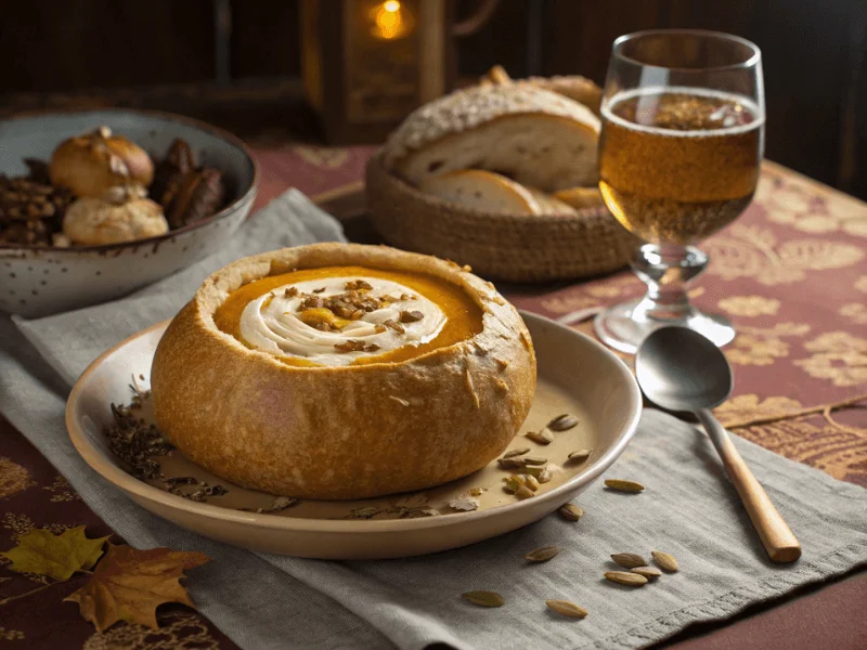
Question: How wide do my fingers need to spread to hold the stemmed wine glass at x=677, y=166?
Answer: 84 millimetres

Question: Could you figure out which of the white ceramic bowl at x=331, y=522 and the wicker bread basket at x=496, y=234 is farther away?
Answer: The wicker bread basket

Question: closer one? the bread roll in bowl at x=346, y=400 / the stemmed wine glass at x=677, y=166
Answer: The bread roll in bowl

